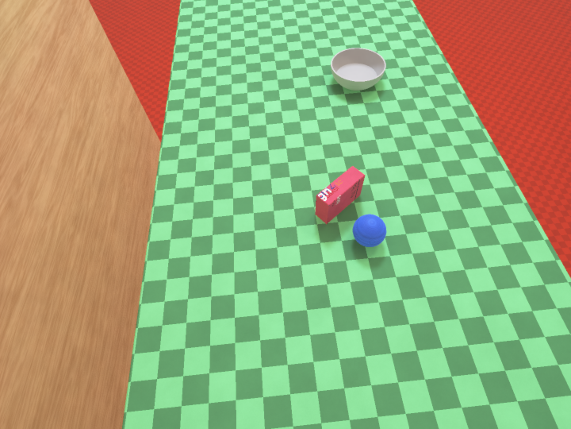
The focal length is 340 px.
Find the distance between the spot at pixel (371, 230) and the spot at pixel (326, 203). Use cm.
6.1
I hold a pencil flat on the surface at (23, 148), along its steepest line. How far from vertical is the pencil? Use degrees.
0
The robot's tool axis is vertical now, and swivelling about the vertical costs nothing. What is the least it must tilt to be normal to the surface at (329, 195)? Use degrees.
0
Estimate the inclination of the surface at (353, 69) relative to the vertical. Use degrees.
90
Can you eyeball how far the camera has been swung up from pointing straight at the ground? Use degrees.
32
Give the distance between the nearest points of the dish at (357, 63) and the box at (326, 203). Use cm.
18.7
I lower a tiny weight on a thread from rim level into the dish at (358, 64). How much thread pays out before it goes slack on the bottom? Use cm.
2.2
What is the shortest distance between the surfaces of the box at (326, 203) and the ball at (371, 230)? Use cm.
2.9
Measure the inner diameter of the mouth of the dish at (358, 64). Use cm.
8.6
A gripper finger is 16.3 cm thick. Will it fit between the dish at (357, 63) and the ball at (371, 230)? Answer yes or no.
Yes.
